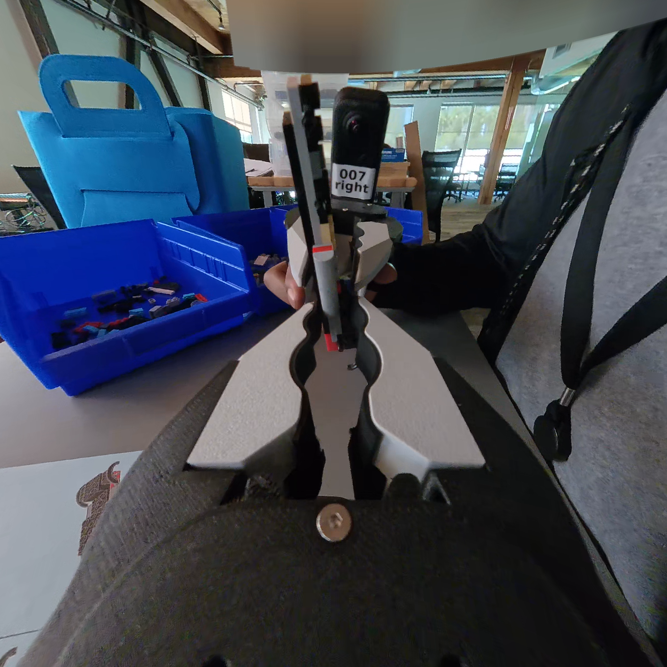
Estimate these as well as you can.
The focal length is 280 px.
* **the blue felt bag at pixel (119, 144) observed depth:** 19.0 in
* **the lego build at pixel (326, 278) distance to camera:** 4.4 in
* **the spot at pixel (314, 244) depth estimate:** 4.3 in
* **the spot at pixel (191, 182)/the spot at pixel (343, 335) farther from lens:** The spot at pixel (191, 182)
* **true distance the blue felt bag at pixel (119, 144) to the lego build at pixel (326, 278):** 23.8 in
